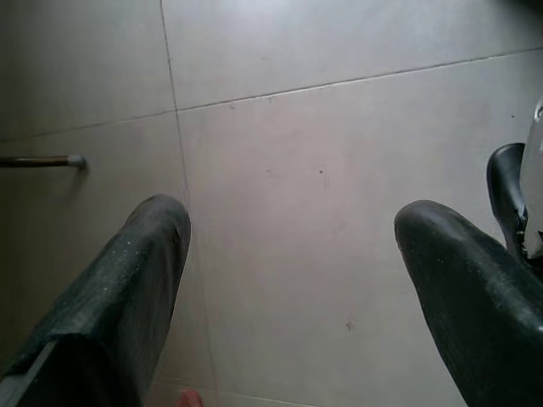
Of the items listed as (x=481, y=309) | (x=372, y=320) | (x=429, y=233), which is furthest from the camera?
(x=372, y=320)

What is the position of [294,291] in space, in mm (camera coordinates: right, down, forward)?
(40, 163, 639)

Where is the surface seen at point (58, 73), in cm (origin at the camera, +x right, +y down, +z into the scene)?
(-51.1, -31.2, 80.1)

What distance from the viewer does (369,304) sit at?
1.954 ft

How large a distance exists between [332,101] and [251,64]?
159mm

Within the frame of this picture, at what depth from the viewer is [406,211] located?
0.326ft

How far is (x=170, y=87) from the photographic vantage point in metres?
0.66

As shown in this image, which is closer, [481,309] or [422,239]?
[481,309]

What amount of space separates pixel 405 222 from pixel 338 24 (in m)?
0.54

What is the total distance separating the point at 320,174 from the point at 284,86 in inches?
6.50

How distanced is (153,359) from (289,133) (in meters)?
0.55

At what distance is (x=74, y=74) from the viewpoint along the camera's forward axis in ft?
2.56

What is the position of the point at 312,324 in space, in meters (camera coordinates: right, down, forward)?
(0.073, 0.225, 0.637)

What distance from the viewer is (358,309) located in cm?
60.4

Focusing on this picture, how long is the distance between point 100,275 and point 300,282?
592 mm

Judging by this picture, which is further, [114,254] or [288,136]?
[288,136]

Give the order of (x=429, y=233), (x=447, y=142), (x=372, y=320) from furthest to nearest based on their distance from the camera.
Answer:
(x=372, y=320)
(x=447, y=142)
(x=429, y=233)

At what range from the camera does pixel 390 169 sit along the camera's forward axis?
1.815 ft

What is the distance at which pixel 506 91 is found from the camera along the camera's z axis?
48.8 centimetres

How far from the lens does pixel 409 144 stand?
1.770 feet

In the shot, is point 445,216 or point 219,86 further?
point 219,86

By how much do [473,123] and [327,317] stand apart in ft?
1.33

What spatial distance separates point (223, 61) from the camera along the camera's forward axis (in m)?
0.61
